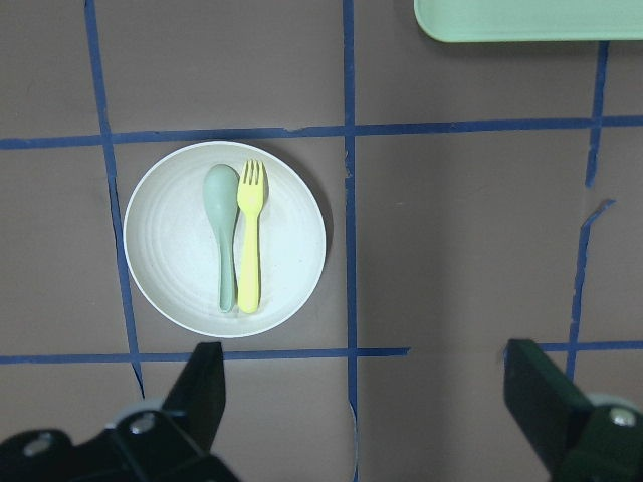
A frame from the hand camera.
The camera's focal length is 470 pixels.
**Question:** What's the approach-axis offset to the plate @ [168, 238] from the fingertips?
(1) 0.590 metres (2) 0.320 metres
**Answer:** (2)

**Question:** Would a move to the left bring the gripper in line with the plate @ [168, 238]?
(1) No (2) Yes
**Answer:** (2)

